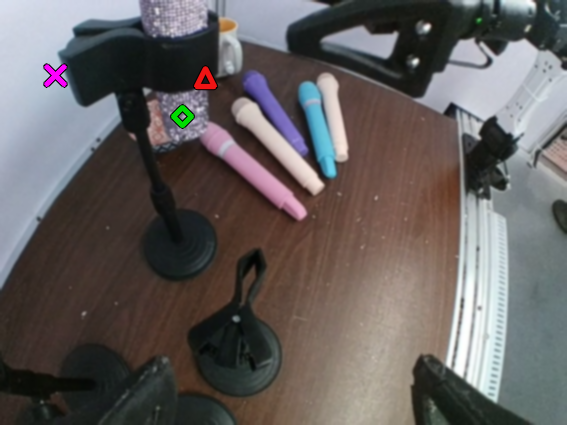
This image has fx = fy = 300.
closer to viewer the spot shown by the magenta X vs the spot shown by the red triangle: the spot shown by the red triangle
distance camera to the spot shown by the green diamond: 19 centimetres
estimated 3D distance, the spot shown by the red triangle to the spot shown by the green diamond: 4 centimetres
